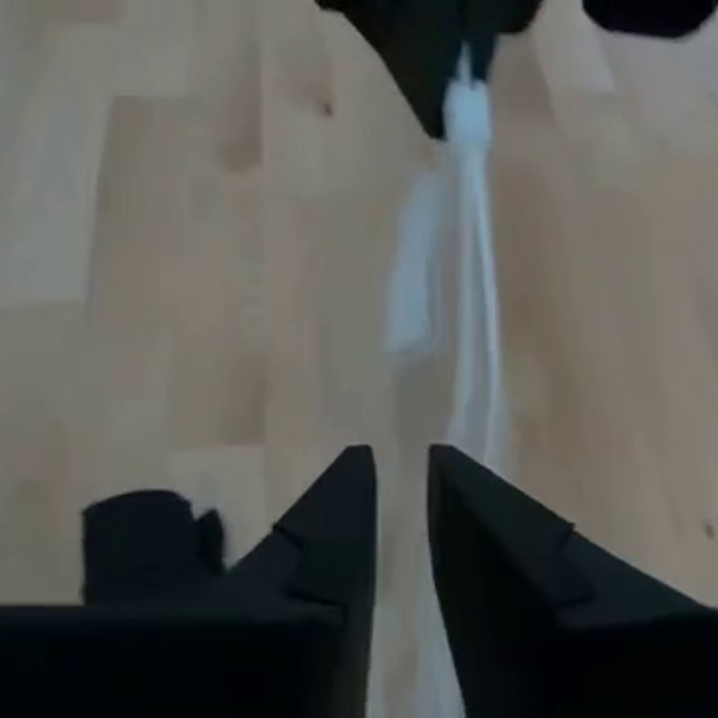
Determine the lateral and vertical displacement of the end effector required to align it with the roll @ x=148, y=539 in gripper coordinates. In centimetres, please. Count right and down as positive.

-7.7, 8.2

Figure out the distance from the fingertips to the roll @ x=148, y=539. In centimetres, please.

14.6

